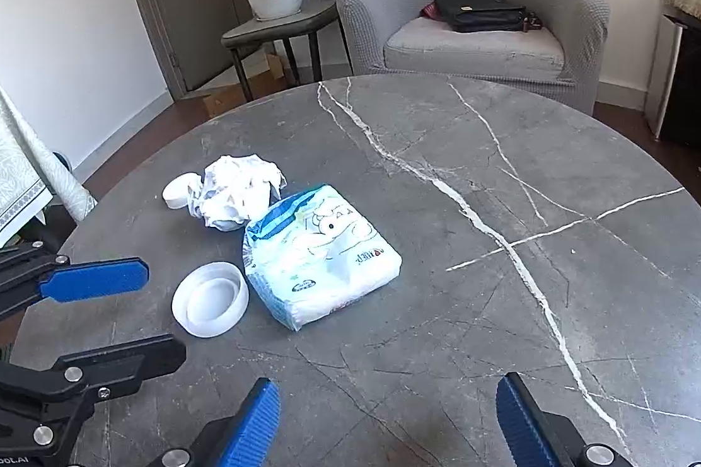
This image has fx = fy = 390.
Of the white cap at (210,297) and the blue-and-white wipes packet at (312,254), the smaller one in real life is the white cap.
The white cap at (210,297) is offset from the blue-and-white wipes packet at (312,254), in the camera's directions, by 5.6 centimetres left, 2.1 centimetres down and 0.6 centimetres forward.
